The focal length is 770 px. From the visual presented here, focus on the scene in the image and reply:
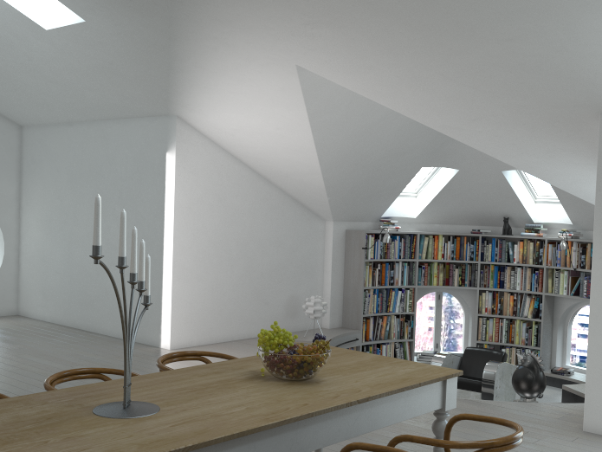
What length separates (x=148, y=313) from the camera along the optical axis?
8.90 meters

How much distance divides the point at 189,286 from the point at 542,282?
16.4 feet

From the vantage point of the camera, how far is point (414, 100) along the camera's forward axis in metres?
6.53

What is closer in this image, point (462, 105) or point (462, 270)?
point (462, 105)

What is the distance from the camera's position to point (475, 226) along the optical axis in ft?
37.0

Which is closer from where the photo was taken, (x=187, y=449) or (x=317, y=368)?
(x=187, y=449)

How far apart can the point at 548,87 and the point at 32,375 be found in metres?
5.19

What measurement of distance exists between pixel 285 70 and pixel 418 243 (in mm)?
4805

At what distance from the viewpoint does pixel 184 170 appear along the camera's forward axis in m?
8.69

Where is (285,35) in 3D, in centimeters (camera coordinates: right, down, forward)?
(-12, -152, 620)

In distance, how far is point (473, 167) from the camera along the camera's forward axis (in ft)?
33.0

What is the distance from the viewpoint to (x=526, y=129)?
20.9 feet

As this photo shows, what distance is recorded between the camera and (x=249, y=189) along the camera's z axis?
31.0ft

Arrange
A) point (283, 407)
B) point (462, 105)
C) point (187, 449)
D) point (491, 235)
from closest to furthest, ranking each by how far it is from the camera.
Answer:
point (187, 449) → point (283, 407) → point (462, 105) → point (491, 235)

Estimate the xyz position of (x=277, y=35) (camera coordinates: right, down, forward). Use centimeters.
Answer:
(-19, -154, 623)

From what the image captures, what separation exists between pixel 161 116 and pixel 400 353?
480 centimetres

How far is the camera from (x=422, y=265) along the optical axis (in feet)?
36.4

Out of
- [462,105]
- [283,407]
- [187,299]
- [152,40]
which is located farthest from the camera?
[187,299]

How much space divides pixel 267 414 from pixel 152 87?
557 cm

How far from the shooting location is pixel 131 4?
654 centimetres

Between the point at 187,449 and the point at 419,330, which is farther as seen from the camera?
the point at 419,330

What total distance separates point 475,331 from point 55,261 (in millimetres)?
5881

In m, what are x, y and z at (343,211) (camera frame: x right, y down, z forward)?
(0.57, -0.19, 10.26)
